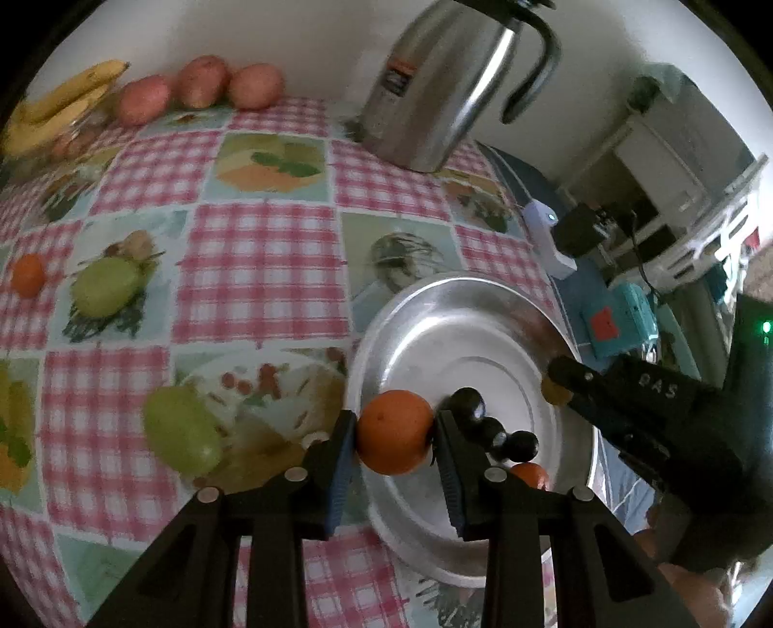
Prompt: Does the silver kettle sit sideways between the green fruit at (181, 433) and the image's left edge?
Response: No

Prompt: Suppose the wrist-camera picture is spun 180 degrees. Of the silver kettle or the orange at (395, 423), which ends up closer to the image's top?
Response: The orange

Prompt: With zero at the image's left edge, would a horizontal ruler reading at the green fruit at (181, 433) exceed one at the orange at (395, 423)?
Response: No

